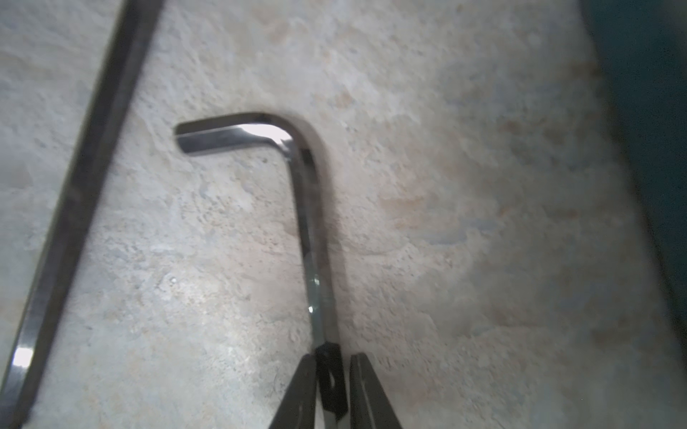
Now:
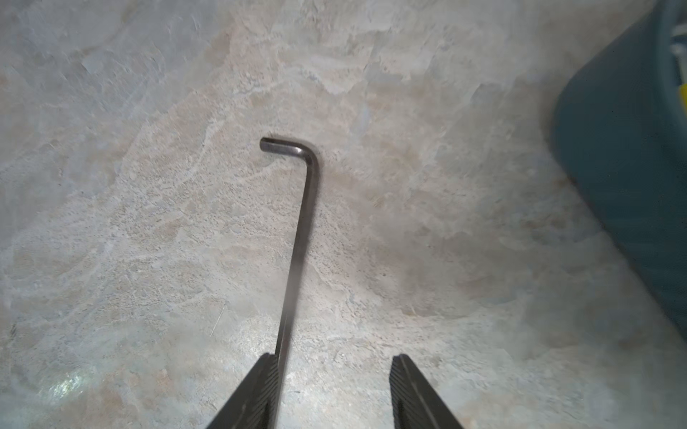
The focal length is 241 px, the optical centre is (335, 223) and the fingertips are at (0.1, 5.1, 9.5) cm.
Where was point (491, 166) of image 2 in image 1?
[476, 14]
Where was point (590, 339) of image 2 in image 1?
[554, 322]
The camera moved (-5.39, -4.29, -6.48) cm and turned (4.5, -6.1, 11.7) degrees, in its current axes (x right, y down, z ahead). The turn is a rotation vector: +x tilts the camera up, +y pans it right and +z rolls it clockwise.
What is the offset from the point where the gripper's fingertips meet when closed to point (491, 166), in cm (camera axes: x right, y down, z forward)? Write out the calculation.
Same point in image 1: (476, 14)
Lens distortion: small
Corrected for the turn = (476, 14) rotated by (-4.5, 6.1, -11.7) degrees = (457, 8)
Disparity in y = 8 - 166 = -158 px
Pixels from centre = 8 - 223 = -215 px
Depth = (focal length × move down - pixels from centre × move ahead) / disparity = (241 × (-4.29) - (-215) × (-6.48)) / (-158) = (-1033.89 - 1393.2) / (-158) = -2427.09 / (-158) = 15.4 cm
Right of the camera ≈ 10.1 cm
Down from the camera ≈ -3.4 cm
From the fingertips = (right, down, depth) - fingertips = (10.1, -3.4, 15.4) - (0.1, 5.1, 9.5) = (10.0, -8.5, 5.9) cm
If I closed now, would that point be between the fingertips? no
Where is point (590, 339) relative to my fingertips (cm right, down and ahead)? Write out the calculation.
Same point in image 1: (554, 322)
Lens distortion: small
Corrected for the turn = (554, 322) rotated by (-4.5, 6.1, -11.7) degrees = (635, 301)
Disparity in x = 635 - 590 = 45 px
Pixels from centre = 635 - 335 = 300 px
Depth = (focal length × move right - pixels from centre × move ahead) / disparity = (241 × (-5.39) - 300 × (-6.48)) / 45 = (-1298.99 - (-1944)) / 45 = 645.01 / 45 = 14.3 cm
Right of the camera ≈ 15.2 cm
Down from the camera ≈ 6.4 cm
From the fingertips = (right, down, depth) - fingertips = (15.2, 6.4, 14.3) - (0.1, 5.1, 9.5) = (15.1, 1.3, 4.8) cm
If I closed now, would that point be between the fingertips? no
